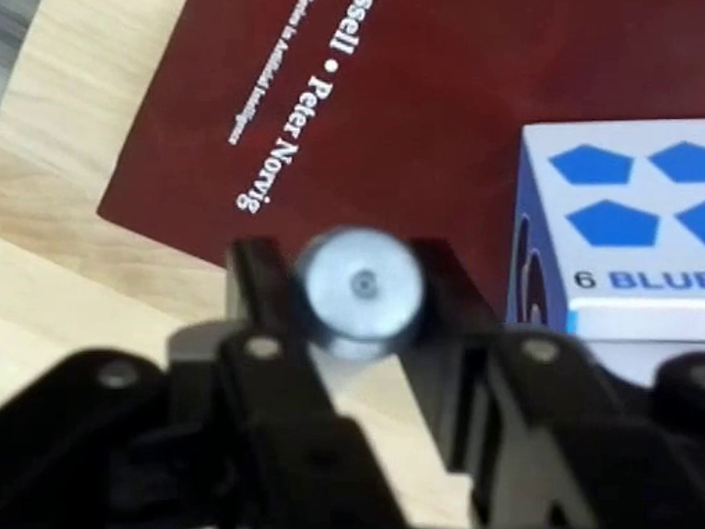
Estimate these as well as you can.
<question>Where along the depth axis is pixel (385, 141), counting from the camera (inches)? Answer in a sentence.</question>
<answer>The range from the camera to pixel (385, 141) is 13.6 in.</answer>
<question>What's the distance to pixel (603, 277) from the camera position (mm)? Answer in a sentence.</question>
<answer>The distance between the lens and pixel (603, 277) is 273 mm.</answer>
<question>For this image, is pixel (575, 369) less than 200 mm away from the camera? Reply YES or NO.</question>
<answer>YES.</answer>
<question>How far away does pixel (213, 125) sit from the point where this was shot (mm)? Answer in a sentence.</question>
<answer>Seen from the camera, pixel (213, 125) lies at a depth of 342 mm.</answer>
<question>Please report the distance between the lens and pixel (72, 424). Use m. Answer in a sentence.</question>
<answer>The range from the camera to pixel (72, 424) is 0.108 m.</answer>
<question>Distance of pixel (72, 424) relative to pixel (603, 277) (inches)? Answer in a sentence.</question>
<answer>As the crow flies, pixel (603, 277) to pixel (72, 424) is 7.5 in.</answer>
